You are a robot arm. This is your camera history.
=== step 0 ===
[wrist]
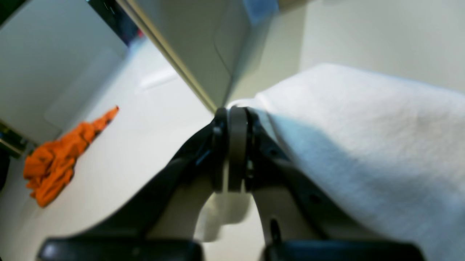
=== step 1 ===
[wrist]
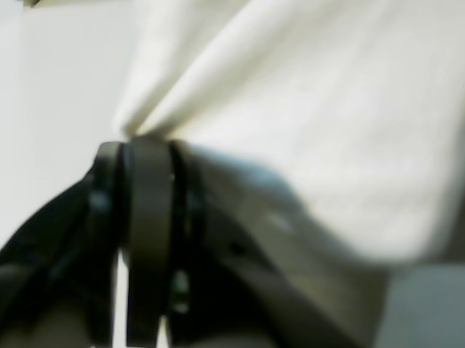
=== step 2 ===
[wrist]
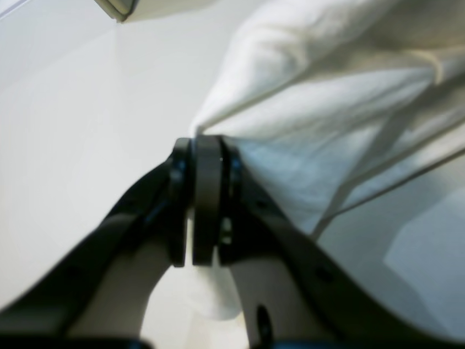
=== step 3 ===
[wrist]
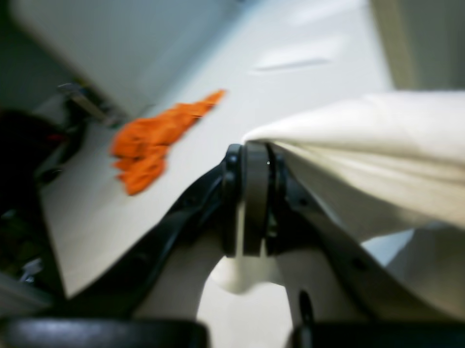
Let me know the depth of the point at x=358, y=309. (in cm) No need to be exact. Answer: 5 cm
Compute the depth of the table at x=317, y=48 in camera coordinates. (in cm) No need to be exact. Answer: 58 cm
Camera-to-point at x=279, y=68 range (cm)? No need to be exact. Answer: 63 cm
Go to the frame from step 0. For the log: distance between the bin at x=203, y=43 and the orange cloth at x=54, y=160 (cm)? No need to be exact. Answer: 74 cm
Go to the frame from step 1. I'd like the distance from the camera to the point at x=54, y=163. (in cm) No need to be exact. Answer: 29 cm
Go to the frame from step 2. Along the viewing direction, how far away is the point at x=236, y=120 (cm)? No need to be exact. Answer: 12 cm
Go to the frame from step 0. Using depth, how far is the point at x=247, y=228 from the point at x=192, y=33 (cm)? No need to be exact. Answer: 34 cm
